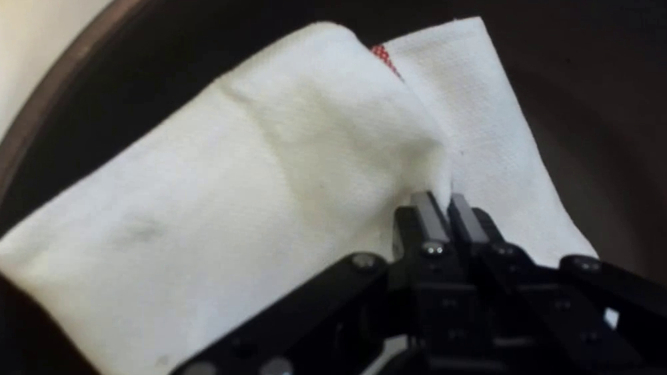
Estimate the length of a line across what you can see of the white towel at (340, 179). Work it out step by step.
Actual size ~ 17.2 cm
Edges: (29, 293), (521, 114)
Apparent size = sqrt((521 - 29)**2 + (293 - 114)**2) = 524 px
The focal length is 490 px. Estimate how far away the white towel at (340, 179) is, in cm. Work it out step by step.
Depth = focal length * actual size / apparent size = 490 * 17.2 / 524 = 16.1 cm
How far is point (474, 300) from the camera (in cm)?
10.1
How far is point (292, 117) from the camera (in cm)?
16.3
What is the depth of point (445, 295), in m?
0.101
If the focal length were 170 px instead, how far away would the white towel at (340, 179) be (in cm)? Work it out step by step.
Depth = focal length * actual size / apparent size = 170 * 17.2 / 524 = 5.6 cm
